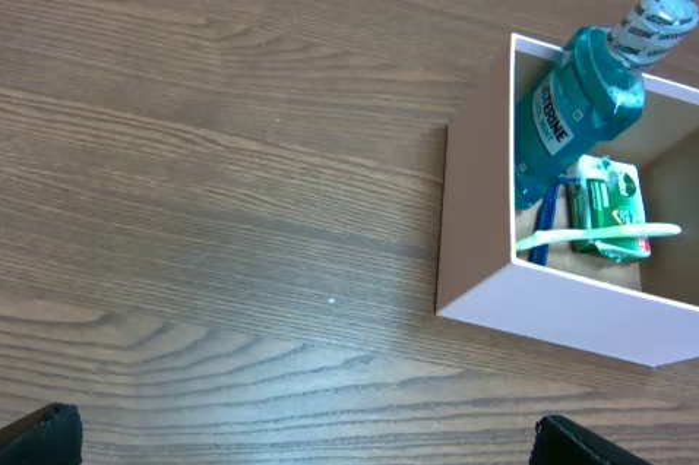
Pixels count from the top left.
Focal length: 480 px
Relative move from jaws to the blue Listerine bottle? Report lengths in cm. Round it. Tell me briefly.
18 centimetres to the right, 3 centimetres up and 24 centimetres forward in the hand's frame.
fingertips—the green toothbrush distance? Report lengths in cm. Round it. Tell me briefly.
approx 39 centimetres
